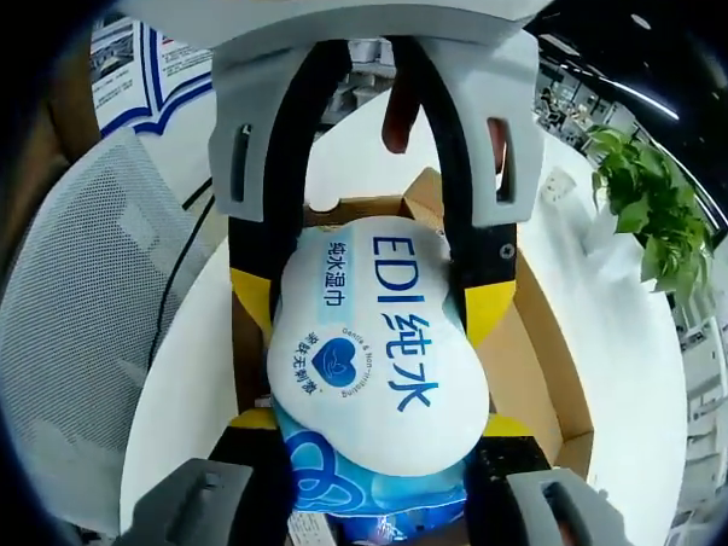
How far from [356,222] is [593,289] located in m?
0.486

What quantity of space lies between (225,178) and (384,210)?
0.594 feet

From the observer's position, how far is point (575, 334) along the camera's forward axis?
0.896ft

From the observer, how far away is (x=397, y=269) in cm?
9.8

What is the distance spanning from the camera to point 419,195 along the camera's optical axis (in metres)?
0.242

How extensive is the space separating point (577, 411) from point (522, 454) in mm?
229

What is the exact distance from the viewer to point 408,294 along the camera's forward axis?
91 millimetres

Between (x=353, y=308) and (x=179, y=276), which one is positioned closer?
(x=353, y=308)

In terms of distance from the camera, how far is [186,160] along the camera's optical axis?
115.0 cm

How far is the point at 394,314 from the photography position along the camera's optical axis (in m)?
0.085

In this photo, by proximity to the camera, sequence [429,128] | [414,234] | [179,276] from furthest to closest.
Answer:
[429,128] > [179,276] > [414,234]

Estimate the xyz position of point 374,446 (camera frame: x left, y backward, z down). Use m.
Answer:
(-0.002, -0.061, 0.049)

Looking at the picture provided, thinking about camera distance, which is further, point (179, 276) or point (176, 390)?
point (179, 276)

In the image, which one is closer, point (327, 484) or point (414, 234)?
point (327, 484)

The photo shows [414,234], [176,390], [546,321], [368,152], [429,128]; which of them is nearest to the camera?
[414,234]

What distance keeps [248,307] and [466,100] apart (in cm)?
11.0

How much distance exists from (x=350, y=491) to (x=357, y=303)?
64 millimetres

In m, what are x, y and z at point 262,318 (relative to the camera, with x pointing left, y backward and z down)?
(0.045, -0.105, 0.019)

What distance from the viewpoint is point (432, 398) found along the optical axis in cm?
6.8

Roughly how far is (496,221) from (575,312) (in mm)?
377

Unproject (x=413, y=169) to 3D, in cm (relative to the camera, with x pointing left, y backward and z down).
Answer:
(-8.9, -44.2, -19.3)

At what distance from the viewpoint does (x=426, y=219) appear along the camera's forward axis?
0.236 meters

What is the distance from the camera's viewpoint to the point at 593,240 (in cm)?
36.7
